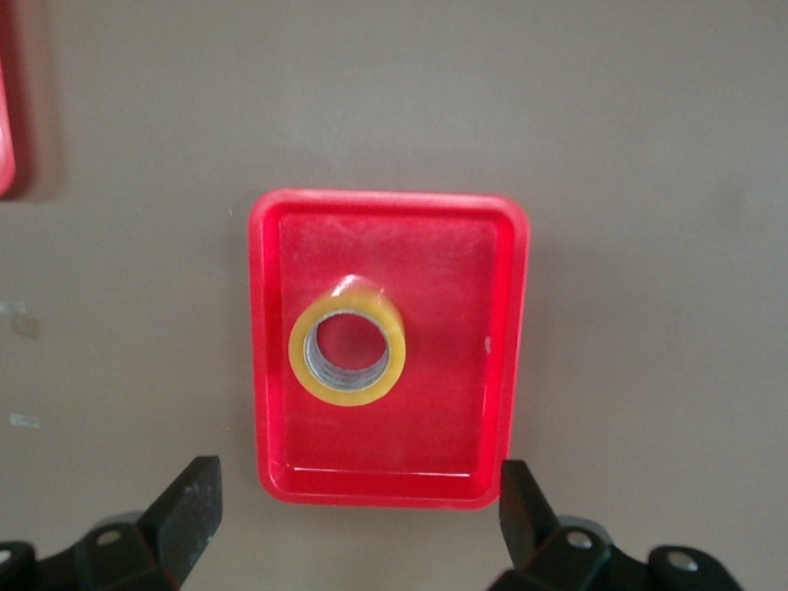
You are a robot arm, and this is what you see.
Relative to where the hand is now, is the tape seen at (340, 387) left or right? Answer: left
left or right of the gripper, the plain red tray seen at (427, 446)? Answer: right
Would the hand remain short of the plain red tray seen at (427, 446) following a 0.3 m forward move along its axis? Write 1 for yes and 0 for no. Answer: 1
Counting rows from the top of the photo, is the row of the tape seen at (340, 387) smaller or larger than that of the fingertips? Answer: smaller
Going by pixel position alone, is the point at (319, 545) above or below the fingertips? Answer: below
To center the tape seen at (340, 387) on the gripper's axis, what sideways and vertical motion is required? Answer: 0.042 m left, 0.064 m down
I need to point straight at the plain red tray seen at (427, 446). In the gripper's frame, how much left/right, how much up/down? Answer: 0.049 m right, 0.149 m down
